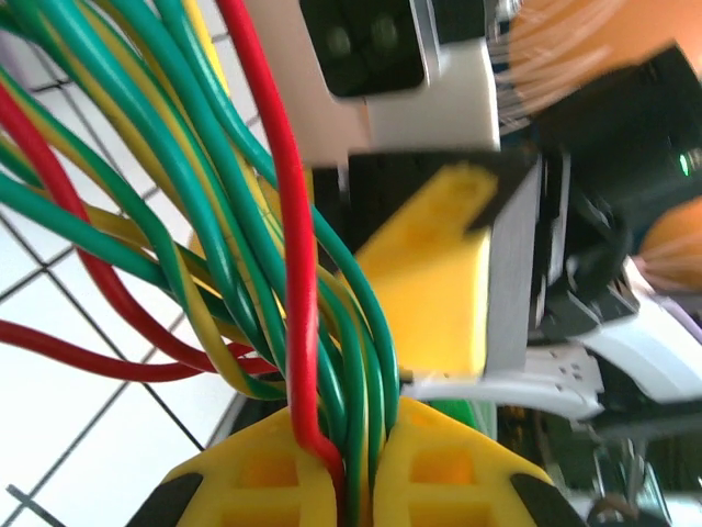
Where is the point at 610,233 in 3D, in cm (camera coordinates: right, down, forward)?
(13.3, -1.7, 21.9)

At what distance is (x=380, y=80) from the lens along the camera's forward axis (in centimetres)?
15.1

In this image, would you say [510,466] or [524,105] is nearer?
[510,466]

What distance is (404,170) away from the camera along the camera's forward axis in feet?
0.511

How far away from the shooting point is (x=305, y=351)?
6.1 centimetres

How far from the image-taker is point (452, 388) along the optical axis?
40.9cm

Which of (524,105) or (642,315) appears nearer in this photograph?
(642,315)

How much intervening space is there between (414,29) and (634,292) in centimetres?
25.6

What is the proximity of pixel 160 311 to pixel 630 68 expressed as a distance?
356 millimetres

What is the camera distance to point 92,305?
0.313 m

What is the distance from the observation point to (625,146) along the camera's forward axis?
180mm

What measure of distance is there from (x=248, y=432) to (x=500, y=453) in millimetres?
44

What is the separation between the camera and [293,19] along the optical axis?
22.53 inches

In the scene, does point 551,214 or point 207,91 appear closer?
point 207,91

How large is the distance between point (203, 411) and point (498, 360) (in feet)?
1.131

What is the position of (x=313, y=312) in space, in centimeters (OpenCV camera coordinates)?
(-0.5, 0.7, 6.2)

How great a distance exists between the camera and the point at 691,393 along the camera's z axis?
35.4 cm

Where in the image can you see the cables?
(210, 210)
